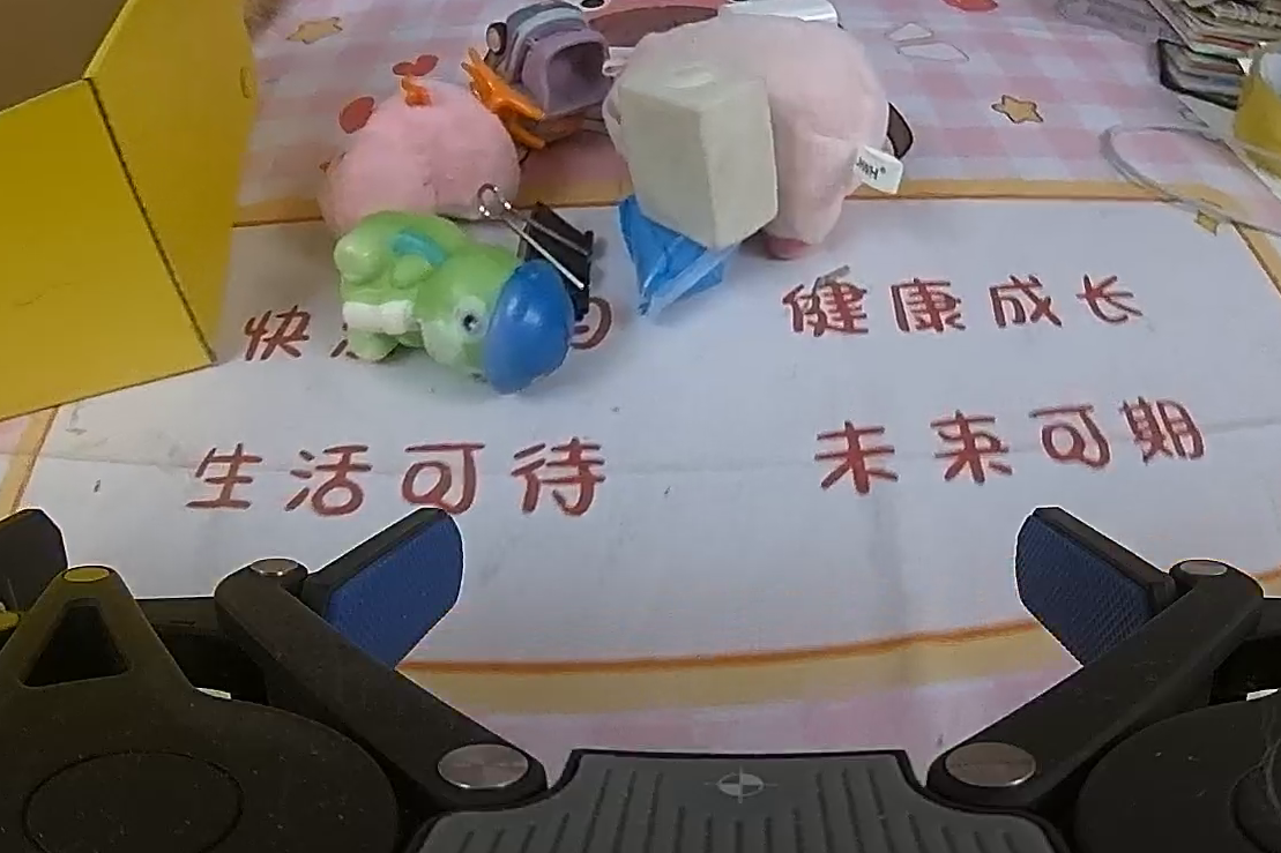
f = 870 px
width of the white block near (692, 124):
4.7 centimetres
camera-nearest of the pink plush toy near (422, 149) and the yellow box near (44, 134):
The yellow box
